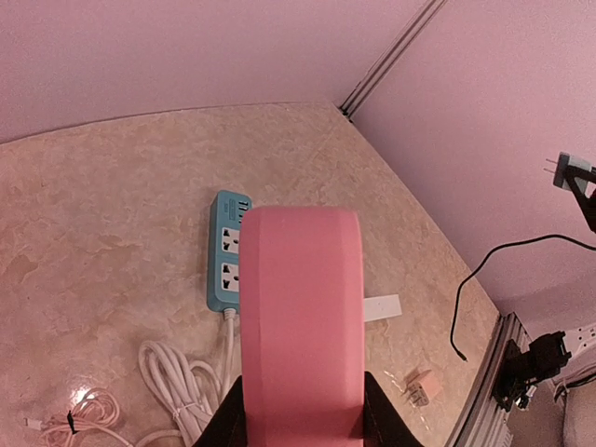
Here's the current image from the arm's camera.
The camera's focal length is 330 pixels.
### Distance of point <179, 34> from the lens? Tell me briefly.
From where the picture was taken, point <179, 34> is about 0.390 m away.

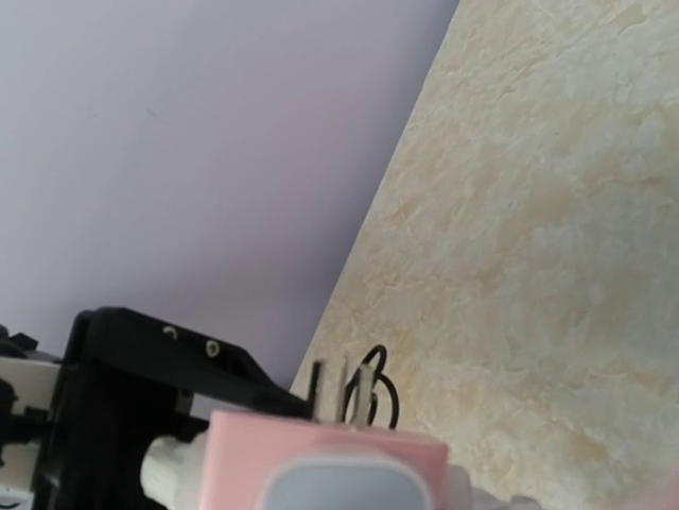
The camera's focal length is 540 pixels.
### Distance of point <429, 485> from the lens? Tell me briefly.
From where the picture was taken, point <429, 485> is about 0.126 m away.

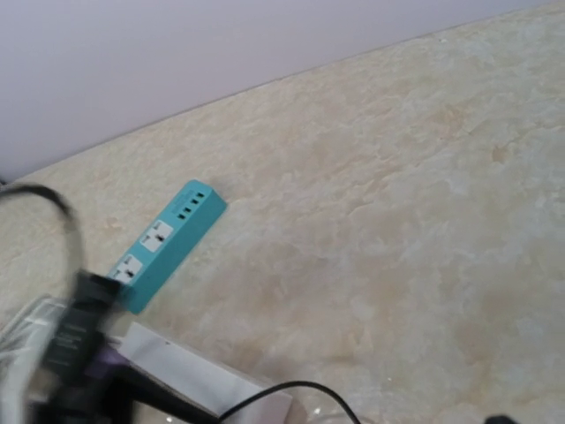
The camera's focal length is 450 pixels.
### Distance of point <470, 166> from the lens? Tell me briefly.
From where the picture was taken, point <470, 166> is about 0.391 m away.

